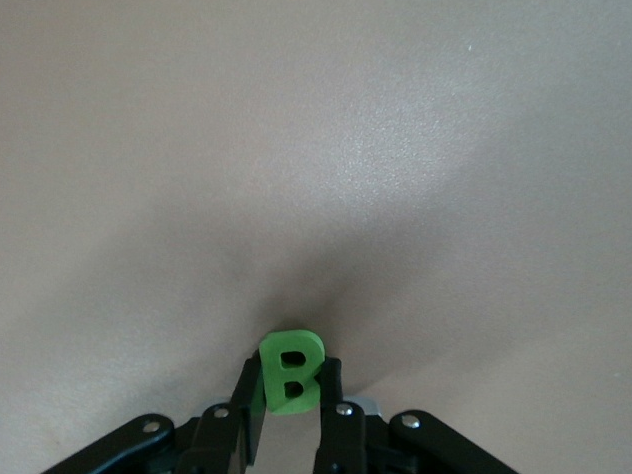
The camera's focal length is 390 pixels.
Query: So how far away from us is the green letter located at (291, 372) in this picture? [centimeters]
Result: 14.8 cm.
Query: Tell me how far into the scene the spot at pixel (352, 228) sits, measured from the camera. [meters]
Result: 0.153 m.
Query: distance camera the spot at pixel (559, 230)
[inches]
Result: 6.0 in.
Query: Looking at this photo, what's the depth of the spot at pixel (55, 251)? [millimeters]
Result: 157 mm.
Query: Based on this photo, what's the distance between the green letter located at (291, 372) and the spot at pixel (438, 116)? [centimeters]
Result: 11.4 cm.
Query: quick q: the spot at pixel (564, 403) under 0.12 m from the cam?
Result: No.
